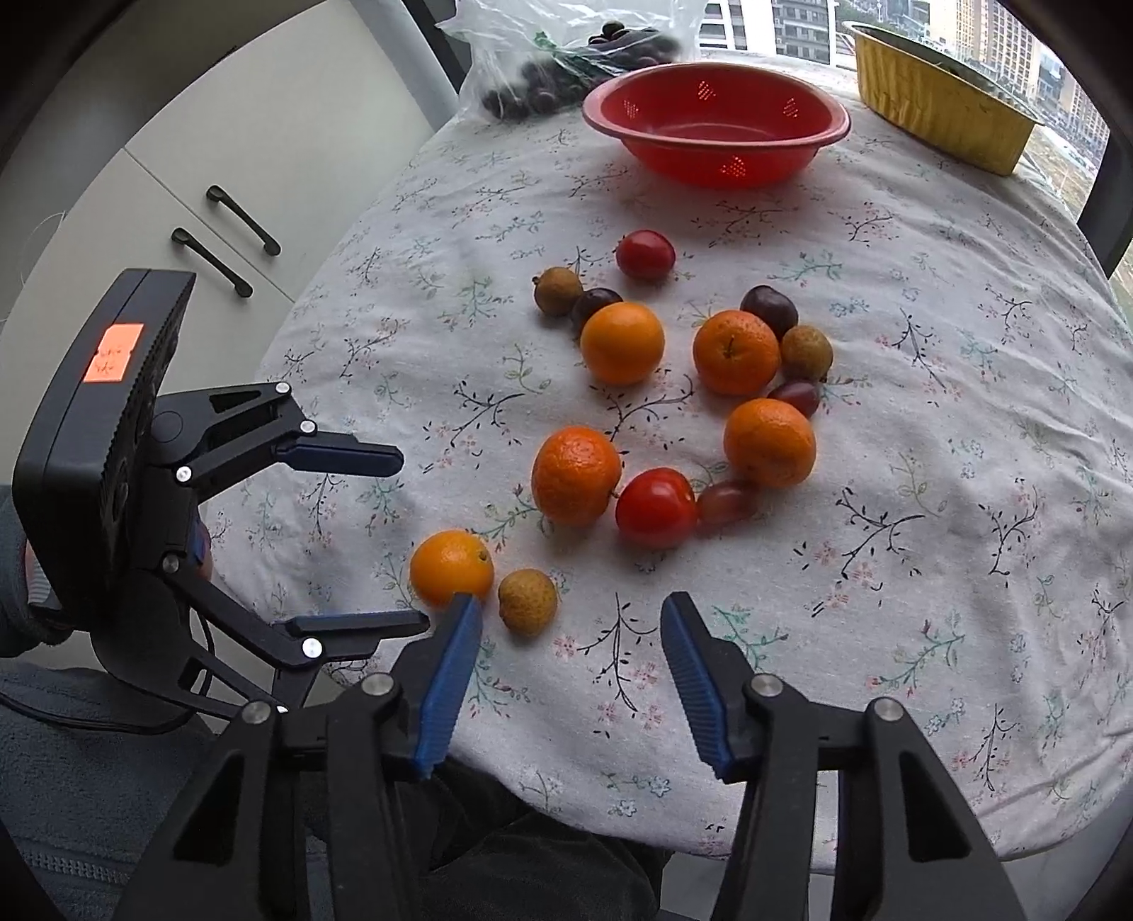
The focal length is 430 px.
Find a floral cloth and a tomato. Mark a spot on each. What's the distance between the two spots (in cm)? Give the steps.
Floral cloth: at (391, 350), depth ≈ 26.2 cm
Tomato: at (655, 513), depth ≈ 16.0 cm
Offset in the image plane ≈ 18.2 cm
Depth offset = 26.2 - 16.0 = 10.2 cm
Straight-line distance = √(offset in the image plane² + depth offset²) = √(18.2² + 10.2²) = 20.9 cm
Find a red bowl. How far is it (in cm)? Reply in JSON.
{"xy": [733, 145], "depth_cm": 17.1}
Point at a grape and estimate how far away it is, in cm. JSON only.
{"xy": [726, 503], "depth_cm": 16.6}
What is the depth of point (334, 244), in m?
0.440
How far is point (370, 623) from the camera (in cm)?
14.2
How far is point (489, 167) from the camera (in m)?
0.318
